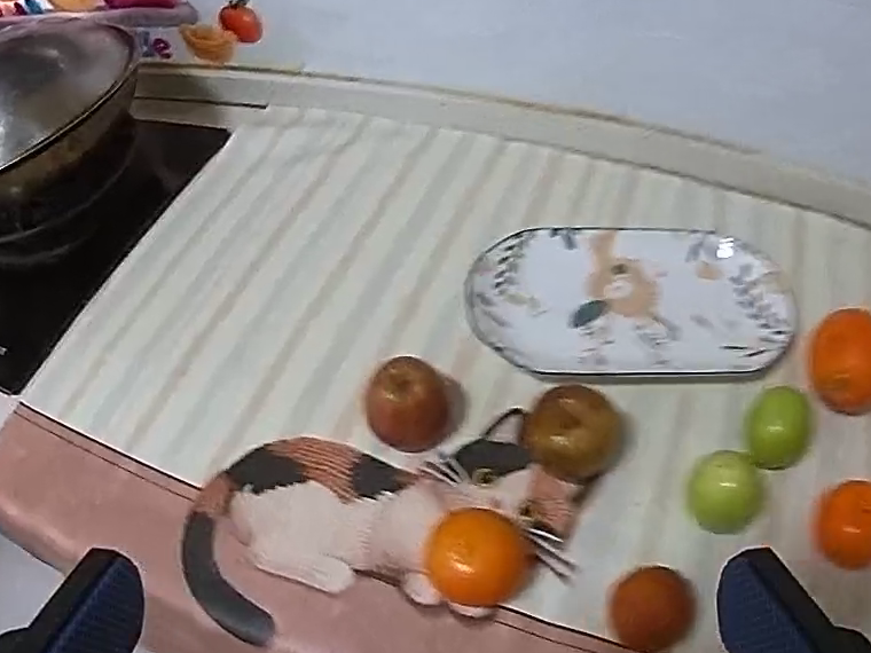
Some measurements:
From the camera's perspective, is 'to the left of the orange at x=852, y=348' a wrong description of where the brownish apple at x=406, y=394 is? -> No
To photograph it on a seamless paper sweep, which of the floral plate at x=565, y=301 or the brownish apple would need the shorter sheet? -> The brownish apple
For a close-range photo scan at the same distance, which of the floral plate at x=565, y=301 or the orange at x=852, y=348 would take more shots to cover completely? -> The floral plate
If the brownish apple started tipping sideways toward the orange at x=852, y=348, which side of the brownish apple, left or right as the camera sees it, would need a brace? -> Right
